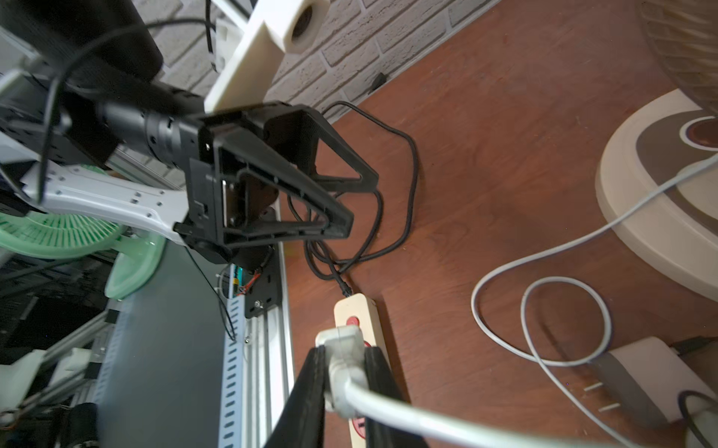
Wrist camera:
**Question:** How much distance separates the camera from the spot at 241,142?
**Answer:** It's 0.143 m away.

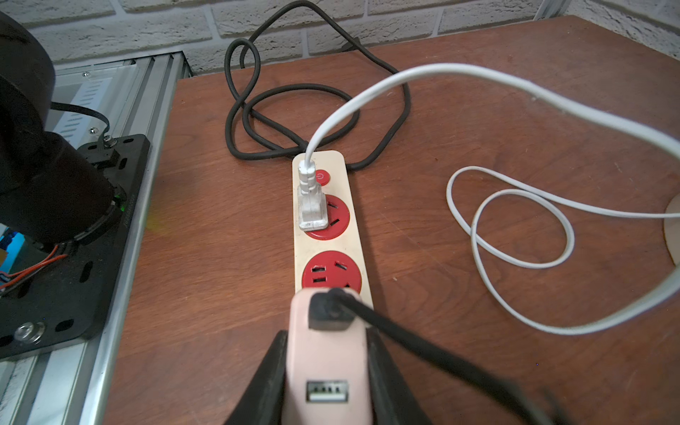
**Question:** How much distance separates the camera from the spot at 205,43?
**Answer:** It's 0.385 m away.

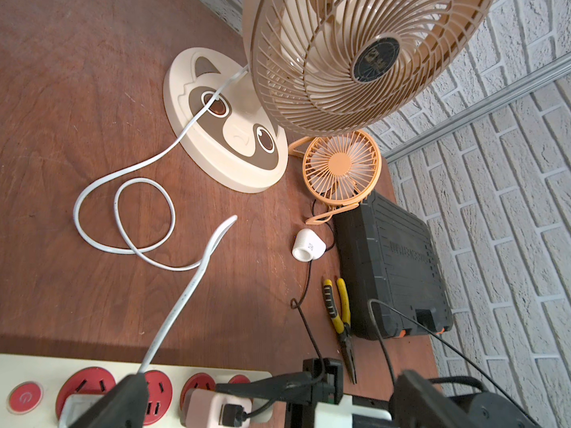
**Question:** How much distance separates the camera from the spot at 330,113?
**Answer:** It's 0.320 m away.

